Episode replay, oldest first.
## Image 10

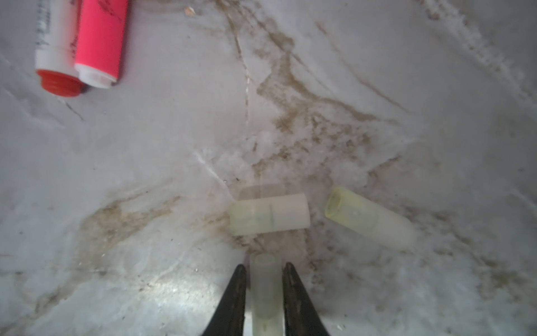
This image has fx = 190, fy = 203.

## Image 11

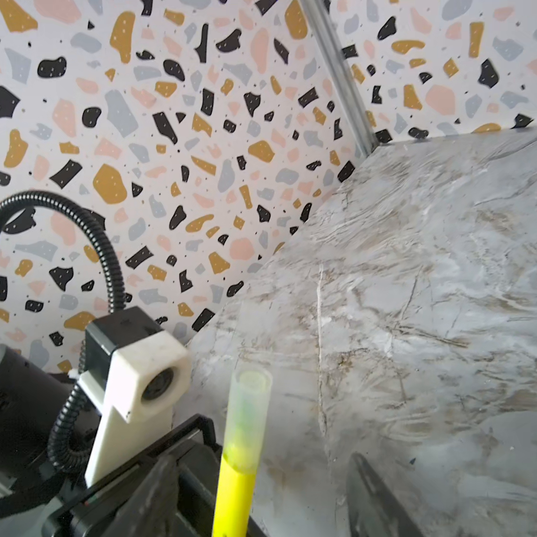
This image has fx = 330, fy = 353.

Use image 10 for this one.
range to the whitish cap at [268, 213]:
9.7 cm
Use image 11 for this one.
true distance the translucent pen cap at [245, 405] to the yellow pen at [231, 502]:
4.1 cm
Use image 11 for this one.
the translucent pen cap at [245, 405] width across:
1.5 cm
